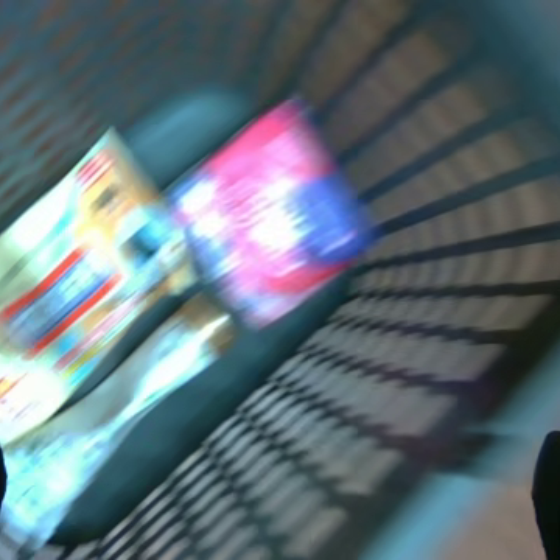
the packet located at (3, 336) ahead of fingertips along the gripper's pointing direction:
23.2 cm
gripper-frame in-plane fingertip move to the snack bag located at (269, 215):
Right 0.7 cm, then down 4.9 cm
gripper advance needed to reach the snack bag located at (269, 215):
28.8 cm
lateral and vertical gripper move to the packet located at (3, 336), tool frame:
Left 18.2 cm, then down 12.0 cm
